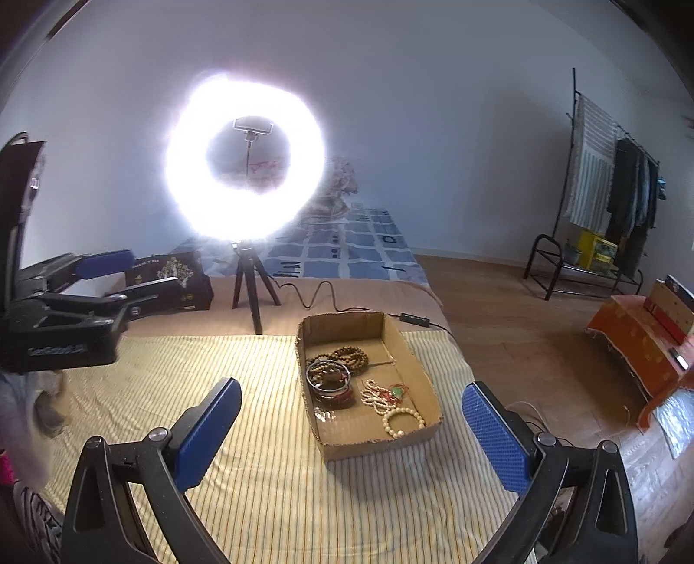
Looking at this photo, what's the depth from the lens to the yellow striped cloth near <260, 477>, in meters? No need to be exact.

~0.28 meters

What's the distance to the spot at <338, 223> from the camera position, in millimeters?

~1306 millimeters

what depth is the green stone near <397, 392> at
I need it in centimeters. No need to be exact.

~42 centimeters

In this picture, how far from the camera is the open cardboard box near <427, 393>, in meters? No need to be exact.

~0.37 meters

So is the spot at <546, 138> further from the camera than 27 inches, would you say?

Yes

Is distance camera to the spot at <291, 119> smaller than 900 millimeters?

Yes

